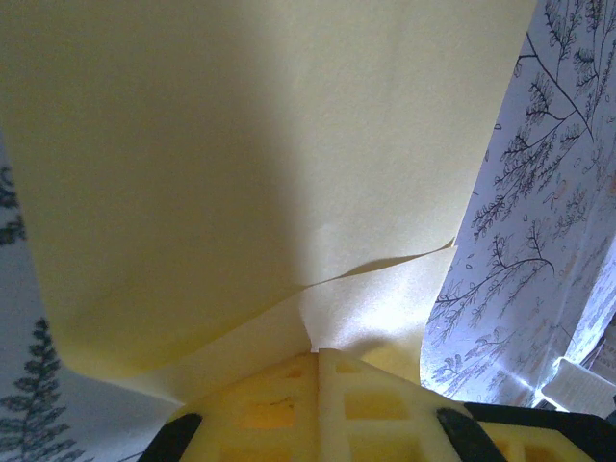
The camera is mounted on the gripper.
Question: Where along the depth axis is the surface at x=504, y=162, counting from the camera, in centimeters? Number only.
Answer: 11.5

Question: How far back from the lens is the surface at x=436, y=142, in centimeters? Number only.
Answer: 8.7

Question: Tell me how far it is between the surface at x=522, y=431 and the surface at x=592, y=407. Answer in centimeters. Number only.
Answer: 31.6

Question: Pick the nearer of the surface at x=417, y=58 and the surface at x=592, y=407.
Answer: surface at x=417, y=58

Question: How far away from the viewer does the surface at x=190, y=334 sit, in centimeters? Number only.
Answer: 6.5

